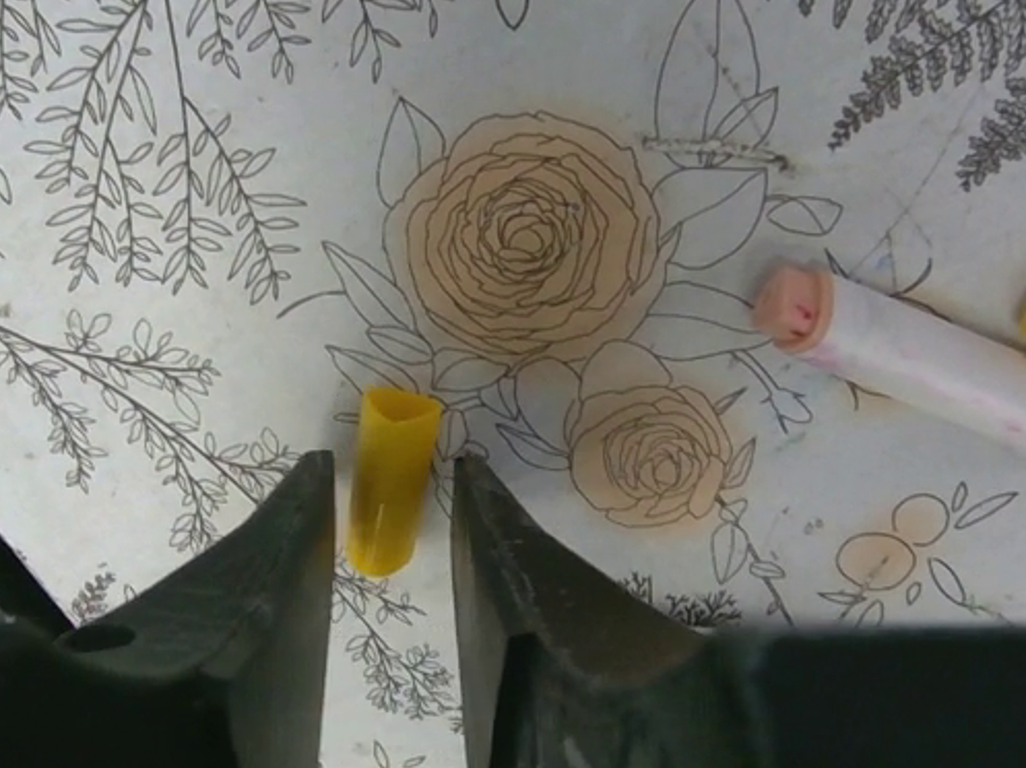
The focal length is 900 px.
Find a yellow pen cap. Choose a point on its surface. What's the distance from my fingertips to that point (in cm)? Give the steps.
Where the fingertips would meet: pixel (392, 470), depth ≈ 14.9 cm
Yellow pen cap: pixel (399, 416), depth ≈ 14.4 cm
Ahead = object depth - fingertip depth = 14.4 - 14.9 = -0.5 cm
Right of the fingertips ≈ 0.1 cm
Down from the fingertips ≈ -0.9 cm
Distance = sqrt(ahead^2 + right^2 + down^2) = sqrt((-0.5)^2 + 0.1^2 + (-0.9)^2) = 1.0 cm
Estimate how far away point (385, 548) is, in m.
0.15
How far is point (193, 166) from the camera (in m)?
0.14
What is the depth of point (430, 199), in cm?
13.5
